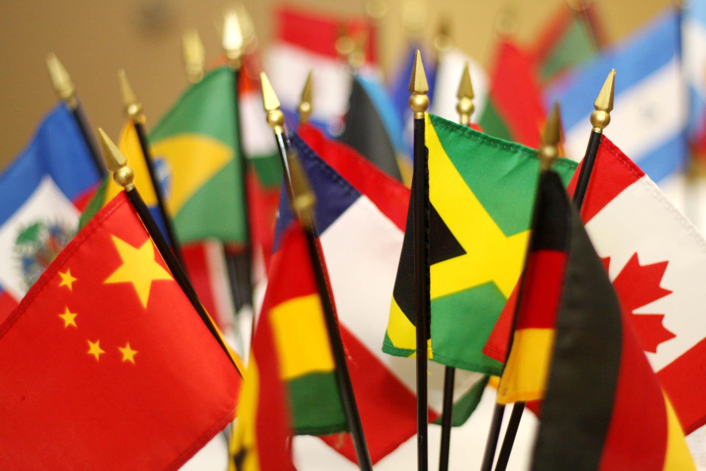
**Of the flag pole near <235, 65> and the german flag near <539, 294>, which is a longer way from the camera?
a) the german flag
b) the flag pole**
b)

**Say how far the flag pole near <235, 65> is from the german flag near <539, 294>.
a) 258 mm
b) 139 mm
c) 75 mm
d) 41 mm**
a)

